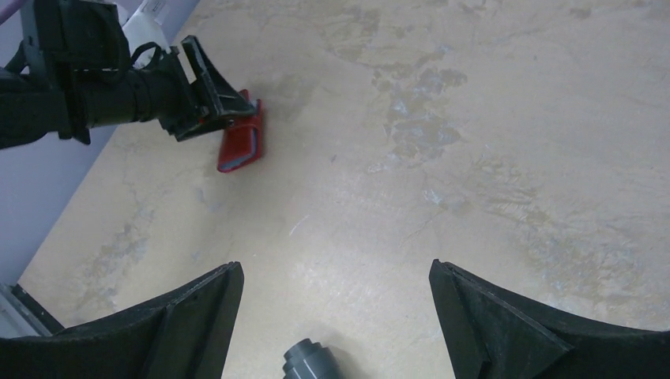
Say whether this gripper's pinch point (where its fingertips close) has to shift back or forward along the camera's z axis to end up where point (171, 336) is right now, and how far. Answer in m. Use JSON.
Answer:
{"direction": "back", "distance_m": 0.062}

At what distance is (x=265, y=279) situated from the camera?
16.63 inches

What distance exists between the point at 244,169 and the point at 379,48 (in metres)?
0.263

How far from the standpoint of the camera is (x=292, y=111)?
50.9 cm

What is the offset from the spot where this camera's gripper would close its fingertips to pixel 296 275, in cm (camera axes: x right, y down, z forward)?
(-5.1, 7.0, 26.1)

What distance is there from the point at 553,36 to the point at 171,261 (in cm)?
57.6

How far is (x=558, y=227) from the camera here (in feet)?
1.083

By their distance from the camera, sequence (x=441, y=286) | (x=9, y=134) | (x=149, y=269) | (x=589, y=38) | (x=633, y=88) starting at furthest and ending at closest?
1. (x=149, y=269)
2. (x=589, y=38)
3. (x=633, y=88)
4. (x=9, y=134)
5. (x=441, y=286)

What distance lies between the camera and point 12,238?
1.938ft

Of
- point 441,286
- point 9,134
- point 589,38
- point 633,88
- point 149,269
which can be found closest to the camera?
point 441,286

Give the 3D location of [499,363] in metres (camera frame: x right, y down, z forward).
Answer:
(0.041, 0.044, 0.087)

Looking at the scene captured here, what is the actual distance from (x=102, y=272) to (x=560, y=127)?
2.150ft

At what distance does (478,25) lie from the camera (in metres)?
0.451

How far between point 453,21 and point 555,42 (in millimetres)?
131

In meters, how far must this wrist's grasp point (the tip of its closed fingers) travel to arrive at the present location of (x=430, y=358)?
0.239

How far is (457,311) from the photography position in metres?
0.118

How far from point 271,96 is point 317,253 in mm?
269

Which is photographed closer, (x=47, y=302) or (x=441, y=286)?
(x=441, y=286)

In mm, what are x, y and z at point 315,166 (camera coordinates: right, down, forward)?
(-34, -37, 457)

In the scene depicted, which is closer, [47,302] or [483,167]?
[483,167]

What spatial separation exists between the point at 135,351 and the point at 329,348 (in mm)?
322

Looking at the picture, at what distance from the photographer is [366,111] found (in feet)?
1.516

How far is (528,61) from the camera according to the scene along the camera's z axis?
40.7cm

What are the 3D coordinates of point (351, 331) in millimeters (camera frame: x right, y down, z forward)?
(10, 145, 363)

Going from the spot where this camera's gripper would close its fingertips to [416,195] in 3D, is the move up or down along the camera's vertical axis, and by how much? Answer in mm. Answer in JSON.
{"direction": "up", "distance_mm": 25}

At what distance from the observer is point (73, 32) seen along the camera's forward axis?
30.0 centimetres

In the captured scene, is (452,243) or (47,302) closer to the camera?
(452,243)
